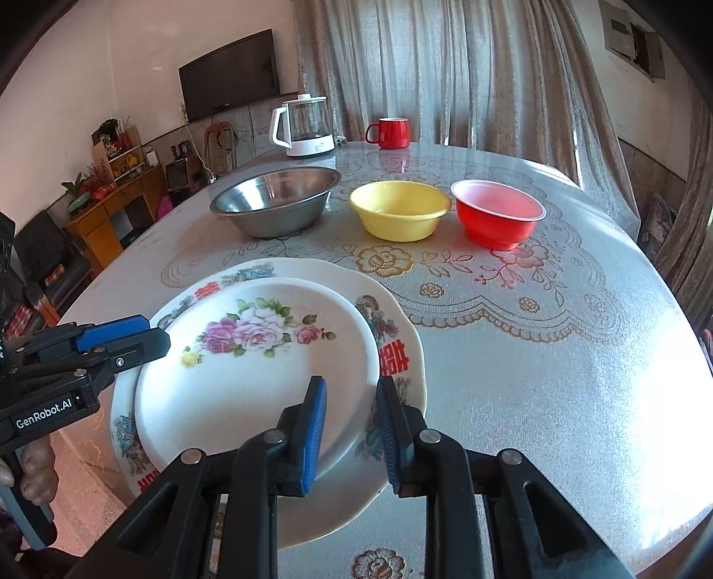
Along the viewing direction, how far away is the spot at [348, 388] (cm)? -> Approximately 13.7 centimetres
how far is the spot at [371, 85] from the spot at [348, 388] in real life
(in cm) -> Approximately 195.3 centimetres
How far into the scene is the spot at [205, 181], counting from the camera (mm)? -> Approximately 2114 millimetres
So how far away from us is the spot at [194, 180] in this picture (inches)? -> Approximately 80.3 inches
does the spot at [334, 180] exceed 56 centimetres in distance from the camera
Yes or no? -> No
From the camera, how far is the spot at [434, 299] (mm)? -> Approximately 226 millimetres
